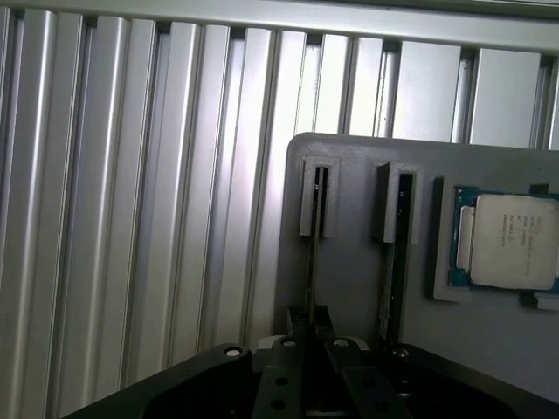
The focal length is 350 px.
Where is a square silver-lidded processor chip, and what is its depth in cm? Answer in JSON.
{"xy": [511, 240], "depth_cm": 15.2}
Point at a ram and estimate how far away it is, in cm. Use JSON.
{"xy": [314, 261], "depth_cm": 15.2}
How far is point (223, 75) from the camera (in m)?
0.18
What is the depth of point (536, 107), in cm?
17.5
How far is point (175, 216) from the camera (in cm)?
18.1
